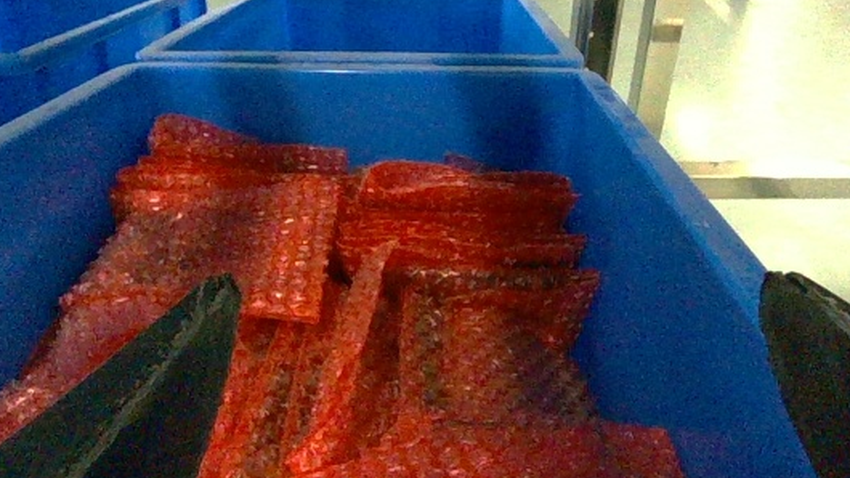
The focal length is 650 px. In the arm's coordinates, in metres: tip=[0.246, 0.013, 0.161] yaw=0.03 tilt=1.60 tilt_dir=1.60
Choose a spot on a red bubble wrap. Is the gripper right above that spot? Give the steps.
Red bubble wrap: pixel (323, 446)
Spot straight below the gripper: below the image
Offset right in the image ≈ -0.050 m
Offset up in the image ≈ 0.079 m
Image right, in the arm's axes = (cos(yaw), sin(yaw)) = (cos(0.03), sin(0.03)) = (1.000, 0.030)
Image up, in the arm's axes = (-sin(yaw), cos(yaw)) = (-0.030, 1.000)
Move = offset right * image right + offset up * image up = -0.050 * (1.000, 0.030) + 0.079 * (-0.030, 1.000) = (-0.052, 0.077) m
Goal = tip + move = (0.246, 0.013) + (-0.052, 0.077) = (0.194, 0.090) m
Distance to move = sqrt((-0.052)^2 + 0.077^2) = 0.093 m
Lined up (within 0.02 m)? 0.093 >= 0.02, so no
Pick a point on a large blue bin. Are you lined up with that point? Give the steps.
Large blue bin: pixel (13, 214)
Spot straight below the gripper: below the image
Offset right in the image ≈ -0.224 m
Offset up in the image ≈ 0.191 m
Image right, in the arm's axes = (cos(yaw), sin(yaw)) = (cos(0.03), sin(0.03)) = (1.000, 0.030)
Image up, in the arm's axes = (-sin(yaw), cos(yaw)) = (-0.030, 1.000)
Move = offset right * image right + offset up * image up = -0.224 * (1.000, 0.030) + 0.191 * (-0.030, 1.000) = (-0.230, 0.184) m
Goal = tip + move = (0.246, 0.013) + (-0.230, 0.184) = (0.016, 0.197) m
Distance to move = sqrt((-0.230)^2 + 0.184^2) = 0.295 m
Lined up (within 0.02 m)? 0.295 >= 0.02, so no
